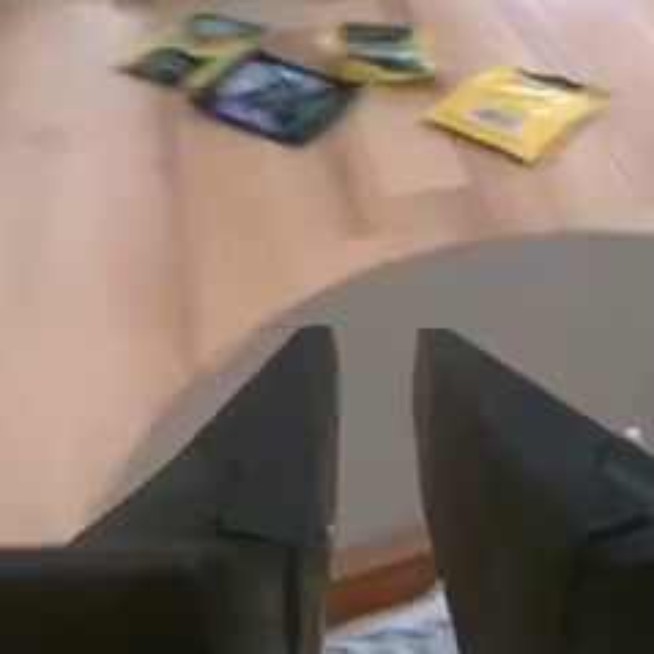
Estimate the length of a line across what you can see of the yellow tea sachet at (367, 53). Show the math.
Real size ≈ 5.8 cm
Edges: (329, 53), (430, 53)
Size in the image = 430 - 329 = 101 px
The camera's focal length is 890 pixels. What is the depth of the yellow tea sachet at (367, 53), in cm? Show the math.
Distance = focal length × real size / size in the image = 890 × 5.8 / 101 = 51.1 cm
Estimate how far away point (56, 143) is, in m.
0.46
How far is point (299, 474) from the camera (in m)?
0.07
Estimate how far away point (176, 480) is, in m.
0.07
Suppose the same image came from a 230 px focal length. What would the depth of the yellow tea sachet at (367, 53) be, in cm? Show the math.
Distance = focal length × real size / size in the image = 230 × 5.8 / 101 = 13.2 cm
